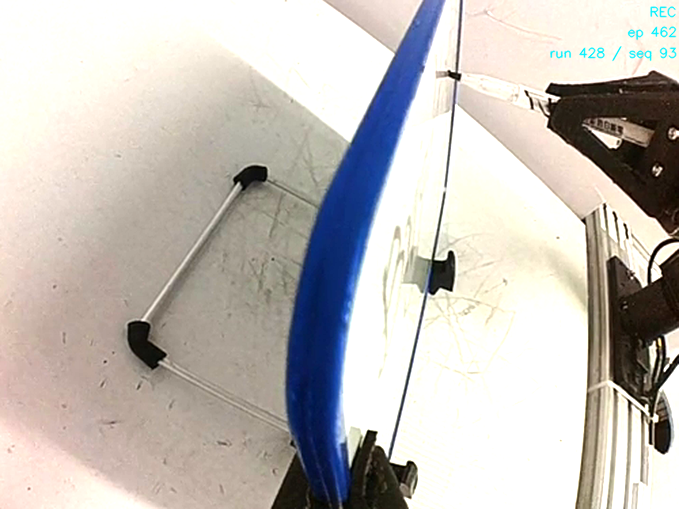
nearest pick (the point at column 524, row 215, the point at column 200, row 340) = The point at column 200, row 340
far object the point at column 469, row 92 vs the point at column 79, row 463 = The point at column 469, row 92
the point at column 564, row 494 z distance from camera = 0.308 m
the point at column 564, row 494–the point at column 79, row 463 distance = 0.340 m
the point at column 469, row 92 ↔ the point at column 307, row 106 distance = 0.257 m
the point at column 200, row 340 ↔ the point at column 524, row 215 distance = 0.386 m
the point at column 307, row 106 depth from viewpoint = 0.385 m
